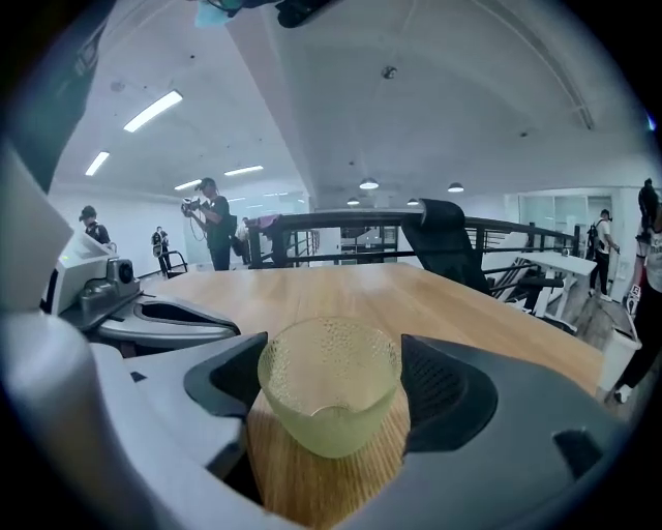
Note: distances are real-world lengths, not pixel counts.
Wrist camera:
How far does the point at (244, 281) sit from the point at (366, 307)? -> 47.3 cm
The point at (280, 316) vs the point at (342, 219), which is nearer the lens? -> the point at (280, 316)
Estimate depth: the point at (474, 224). -> 84.7 cm
Between the point at (366, 307) and the point at (416, 252), which is further from where the shot was taken? -> the point at (416, 252)
Say the depth of the point at (422, 272). -> 57.4 cm
